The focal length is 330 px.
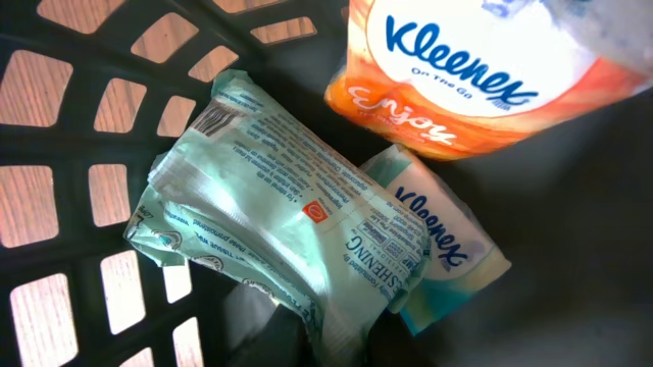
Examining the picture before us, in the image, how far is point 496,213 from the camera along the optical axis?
12.6 cm

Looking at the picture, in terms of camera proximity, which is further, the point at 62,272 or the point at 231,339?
the point at 231,339

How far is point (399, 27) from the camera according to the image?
0.199 feet

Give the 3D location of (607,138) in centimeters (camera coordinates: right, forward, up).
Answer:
(9.8, 11.5, 1.6)

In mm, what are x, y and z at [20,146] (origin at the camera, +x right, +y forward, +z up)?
(-77, 82, 9)

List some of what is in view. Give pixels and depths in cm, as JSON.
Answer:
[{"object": "small Kleenex pack", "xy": [444, 250], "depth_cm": 10.5}]

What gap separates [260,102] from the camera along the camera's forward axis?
10.7 cm

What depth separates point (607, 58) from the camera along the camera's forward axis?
53 mm

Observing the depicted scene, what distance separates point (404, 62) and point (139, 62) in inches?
3.09

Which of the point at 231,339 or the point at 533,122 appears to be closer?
the point at 533,122

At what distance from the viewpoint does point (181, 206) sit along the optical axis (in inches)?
3.56

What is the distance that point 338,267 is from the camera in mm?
80

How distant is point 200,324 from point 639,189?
0.175 m

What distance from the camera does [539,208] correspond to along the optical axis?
0.122m

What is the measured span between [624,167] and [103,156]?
175mm

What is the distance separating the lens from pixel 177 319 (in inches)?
5.06

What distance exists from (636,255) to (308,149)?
0.122 meters
